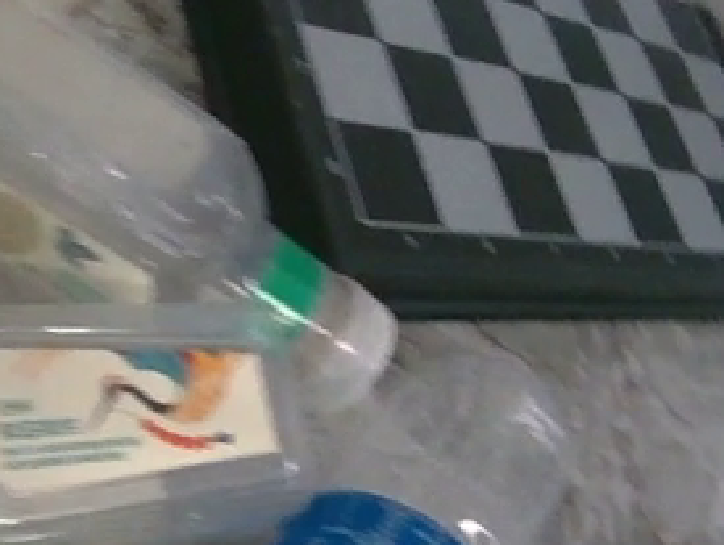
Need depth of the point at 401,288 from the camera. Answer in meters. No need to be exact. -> 0.36
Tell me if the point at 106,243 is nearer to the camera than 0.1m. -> no
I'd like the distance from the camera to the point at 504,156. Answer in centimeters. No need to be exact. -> 42
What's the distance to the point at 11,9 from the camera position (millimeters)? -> 265
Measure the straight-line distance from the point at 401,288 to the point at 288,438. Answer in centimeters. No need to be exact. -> 11
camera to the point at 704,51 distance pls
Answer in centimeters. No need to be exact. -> 60
